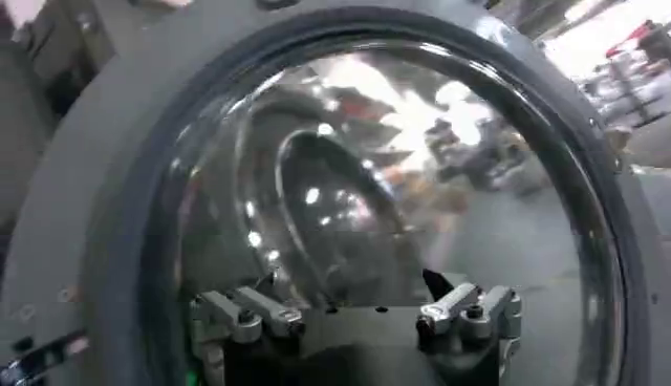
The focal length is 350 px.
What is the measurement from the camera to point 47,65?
1.369 ft

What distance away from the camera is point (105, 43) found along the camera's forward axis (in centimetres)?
39.3

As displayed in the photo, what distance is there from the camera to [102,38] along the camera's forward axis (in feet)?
1.291
